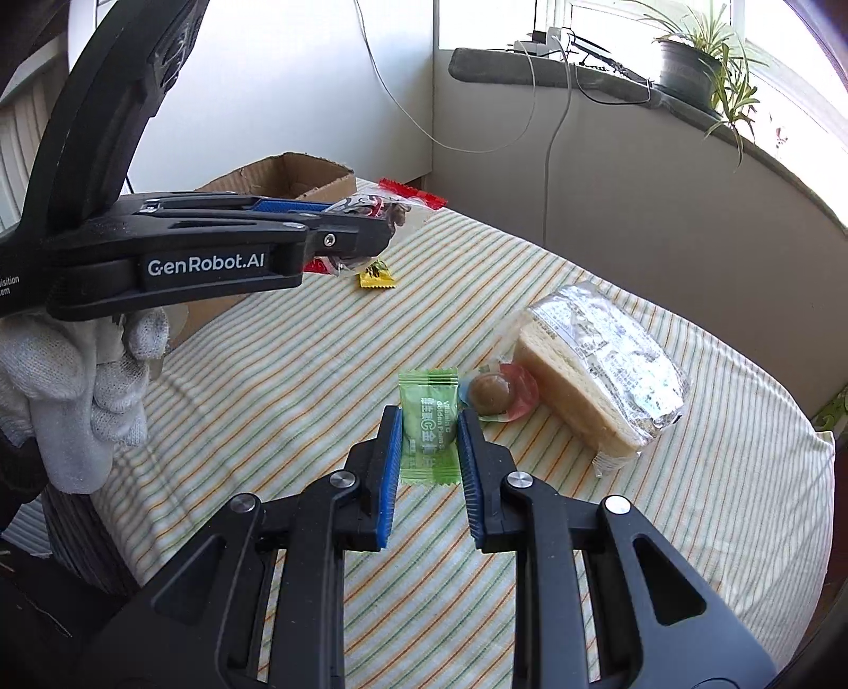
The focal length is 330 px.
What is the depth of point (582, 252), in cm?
59.4
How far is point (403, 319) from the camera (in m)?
0.235
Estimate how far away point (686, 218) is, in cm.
40.7
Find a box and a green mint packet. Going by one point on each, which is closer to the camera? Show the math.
Box: at (290, 175), depth ≈ 35.8 cm
Green mint packet: at (428, 393), depth ≈ 12.6 cm
Depths: 12.6 < 35.8
Closer to the camera: green mint packet
